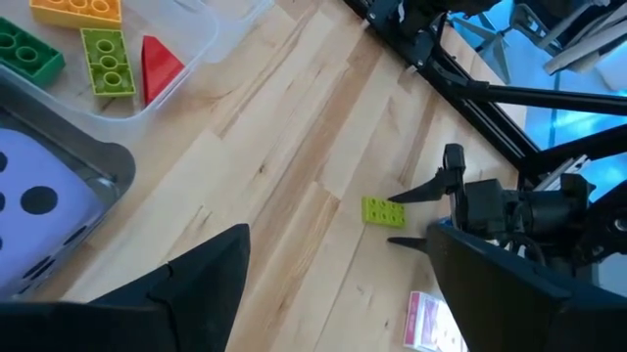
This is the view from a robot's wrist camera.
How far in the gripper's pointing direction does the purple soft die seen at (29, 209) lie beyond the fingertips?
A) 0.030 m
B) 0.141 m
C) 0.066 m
C
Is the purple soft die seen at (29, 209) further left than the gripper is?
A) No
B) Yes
B
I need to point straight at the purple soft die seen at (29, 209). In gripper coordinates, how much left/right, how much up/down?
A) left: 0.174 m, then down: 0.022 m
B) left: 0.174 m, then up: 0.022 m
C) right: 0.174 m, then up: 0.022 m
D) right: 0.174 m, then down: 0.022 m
A
